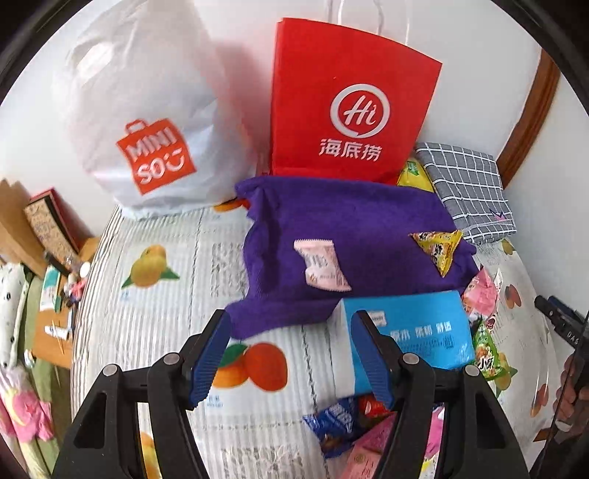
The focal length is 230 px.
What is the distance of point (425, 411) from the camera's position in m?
0.047

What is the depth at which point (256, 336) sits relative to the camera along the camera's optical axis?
0.732ft

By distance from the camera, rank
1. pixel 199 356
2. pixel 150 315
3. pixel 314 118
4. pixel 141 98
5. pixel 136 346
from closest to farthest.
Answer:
pixel 199 356 < pixel 141 98 < pixel 136 346 < pixel 150 315 < pixel 314 118

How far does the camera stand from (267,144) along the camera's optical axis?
37.9 centimetres

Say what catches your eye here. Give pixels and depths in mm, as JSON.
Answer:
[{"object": "yellow triangular snack", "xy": [438, 249], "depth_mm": 276}, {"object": "white MINISO bag", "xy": [147, 111], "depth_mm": 166}, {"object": "blue box", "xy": [409, 332], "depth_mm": 177}, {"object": "pink wafer packet", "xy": [322, 264], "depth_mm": 254}, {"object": "purple cloth", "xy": [331, 221], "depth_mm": 326}, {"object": "red paper bag", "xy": [350, 100], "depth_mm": 231}]

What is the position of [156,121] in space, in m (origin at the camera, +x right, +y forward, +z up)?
(-0.145, 0.182, 0.146)

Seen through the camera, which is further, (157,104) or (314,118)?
(314,118)

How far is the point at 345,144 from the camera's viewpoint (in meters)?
0.291

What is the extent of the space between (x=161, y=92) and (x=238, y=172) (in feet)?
0.526

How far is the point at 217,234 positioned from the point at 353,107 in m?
0.250

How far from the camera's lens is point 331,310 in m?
0.221

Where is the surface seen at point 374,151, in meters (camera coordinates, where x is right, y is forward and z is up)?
(0.127, 0.300, 0.157)

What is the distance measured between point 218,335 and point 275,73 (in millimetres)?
283

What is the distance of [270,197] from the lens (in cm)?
31.7

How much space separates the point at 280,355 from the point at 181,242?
7.65 inches

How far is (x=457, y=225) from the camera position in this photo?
0.323 meters

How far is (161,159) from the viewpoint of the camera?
0.746 ft

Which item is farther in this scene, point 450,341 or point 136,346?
point 136,346
